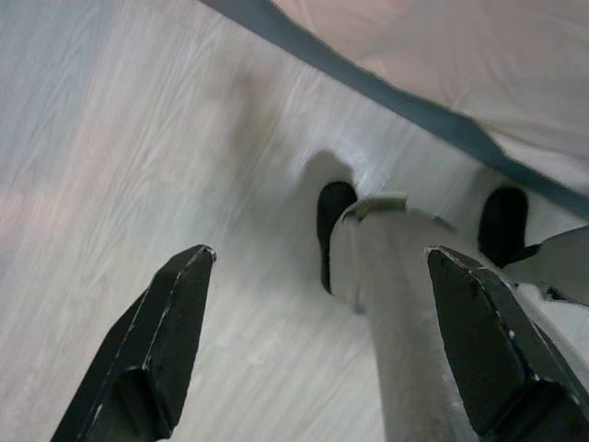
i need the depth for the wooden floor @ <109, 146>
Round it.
58 centimeters

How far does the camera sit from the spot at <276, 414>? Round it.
69 centimeters

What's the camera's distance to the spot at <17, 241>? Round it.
62 centimeters

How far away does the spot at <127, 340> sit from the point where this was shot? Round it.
7 centimeters

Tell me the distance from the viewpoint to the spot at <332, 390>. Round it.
68 centimeters

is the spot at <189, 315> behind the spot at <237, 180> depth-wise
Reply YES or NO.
NO

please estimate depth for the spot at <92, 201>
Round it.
60 centimeters

